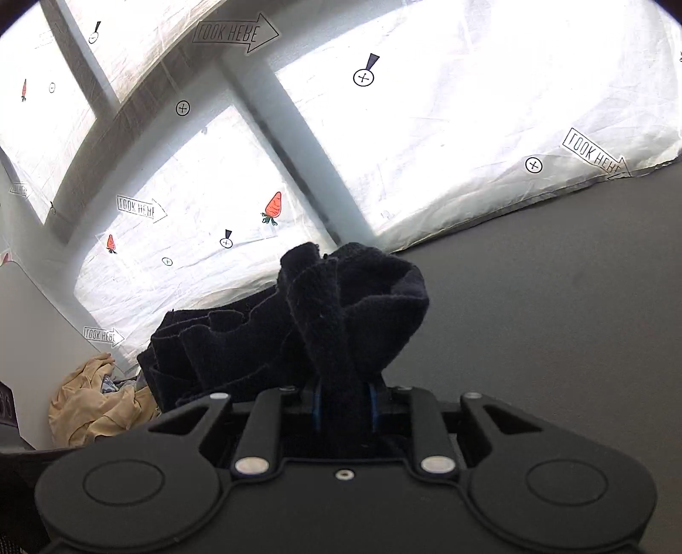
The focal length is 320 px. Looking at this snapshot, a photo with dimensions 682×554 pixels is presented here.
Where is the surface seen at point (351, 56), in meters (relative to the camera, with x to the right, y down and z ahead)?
(0.005, -0.329, 0.345)

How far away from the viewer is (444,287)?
1.373 ft

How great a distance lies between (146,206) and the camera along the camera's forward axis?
0.55 meters

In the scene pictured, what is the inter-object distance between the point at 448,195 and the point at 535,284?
0.716 feet

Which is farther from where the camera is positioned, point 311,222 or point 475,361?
point 311,222

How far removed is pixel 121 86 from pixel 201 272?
455 mm

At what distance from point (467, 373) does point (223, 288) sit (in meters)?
0.58

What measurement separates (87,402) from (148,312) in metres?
0.33

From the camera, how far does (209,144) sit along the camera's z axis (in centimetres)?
45.5

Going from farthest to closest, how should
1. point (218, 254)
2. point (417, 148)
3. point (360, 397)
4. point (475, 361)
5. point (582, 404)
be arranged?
point (218, 254) > point (417, 148) > point (475, 361) > point (582, 404) > point (360, 397)

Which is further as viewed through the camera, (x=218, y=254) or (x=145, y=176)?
(x=218, y=254)

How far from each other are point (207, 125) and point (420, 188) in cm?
36.6

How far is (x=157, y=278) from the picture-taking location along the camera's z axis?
70.0cm

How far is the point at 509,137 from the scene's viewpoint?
1.317 ft

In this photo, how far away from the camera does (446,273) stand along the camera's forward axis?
439 millimetres

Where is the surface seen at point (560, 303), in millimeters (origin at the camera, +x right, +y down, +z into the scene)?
(234, 8, 295)

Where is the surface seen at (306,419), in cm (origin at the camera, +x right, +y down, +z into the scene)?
(-1.3, 3.7, 9.0)

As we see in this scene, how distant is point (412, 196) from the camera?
48.8 centimetres

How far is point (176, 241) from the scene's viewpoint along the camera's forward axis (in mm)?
614

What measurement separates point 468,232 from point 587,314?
0.26m

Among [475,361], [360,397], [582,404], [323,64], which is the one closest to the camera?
[360,397]

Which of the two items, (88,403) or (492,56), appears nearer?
(492,56)

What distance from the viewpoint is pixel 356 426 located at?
0.10m
